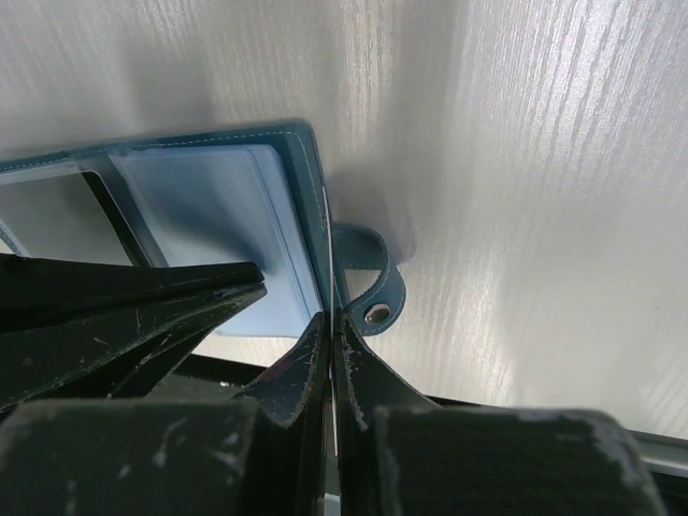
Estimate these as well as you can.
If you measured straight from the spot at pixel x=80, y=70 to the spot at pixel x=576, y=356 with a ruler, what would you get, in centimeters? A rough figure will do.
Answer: 22 cm
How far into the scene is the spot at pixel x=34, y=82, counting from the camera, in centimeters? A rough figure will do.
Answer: 15 cm
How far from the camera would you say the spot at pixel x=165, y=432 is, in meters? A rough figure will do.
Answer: 0.03 m
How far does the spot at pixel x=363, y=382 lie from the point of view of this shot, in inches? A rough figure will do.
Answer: 3 in
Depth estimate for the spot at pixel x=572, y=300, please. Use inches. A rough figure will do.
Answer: 6 in
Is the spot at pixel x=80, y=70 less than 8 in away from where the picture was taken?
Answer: Yes
